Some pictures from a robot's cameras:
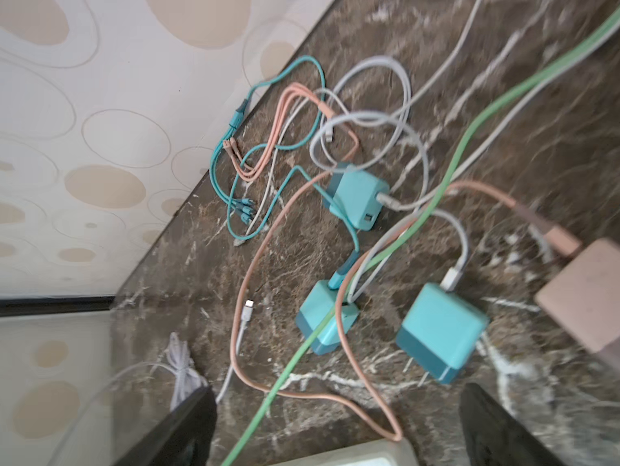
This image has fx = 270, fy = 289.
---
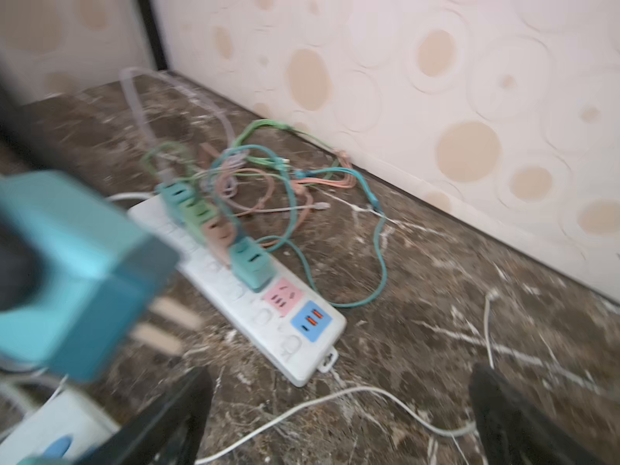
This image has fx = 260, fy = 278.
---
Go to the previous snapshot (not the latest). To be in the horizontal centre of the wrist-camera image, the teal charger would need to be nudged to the left.
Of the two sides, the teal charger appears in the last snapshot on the left.
